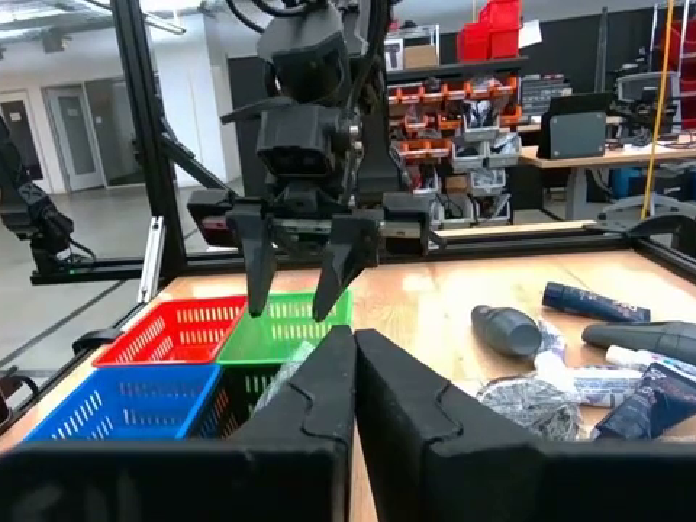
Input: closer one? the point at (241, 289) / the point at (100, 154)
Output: Closer: the point at (241, 289)
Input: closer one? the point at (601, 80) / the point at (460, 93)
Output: Closer: the point at (460, 93)
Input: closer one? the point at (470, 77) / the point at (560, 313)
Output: Closer: the point at (560, 313)
